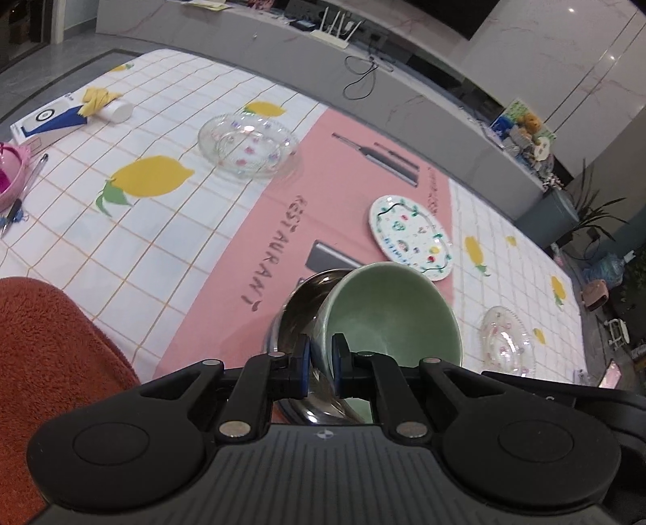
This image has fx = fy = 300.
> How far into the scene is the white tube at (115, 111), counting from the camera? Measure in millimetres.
About 287 millimetres from the camera.
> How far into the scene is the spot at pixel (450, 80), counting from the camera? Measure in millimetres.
About 1302 millimetres from the camera.
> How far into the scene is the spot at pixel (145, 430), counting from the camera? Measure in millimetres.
About 52 millimetres from the camera.
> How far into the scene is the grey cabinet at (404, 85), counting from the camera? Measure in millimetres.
About 1186 millimetres from the camera.
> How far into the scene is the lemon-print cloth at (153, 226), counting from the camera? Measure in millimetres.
About 265 millimetres from the camera.
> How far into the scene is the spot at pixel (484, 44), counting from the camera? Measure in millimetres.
About 1050 millimetres from the camera.
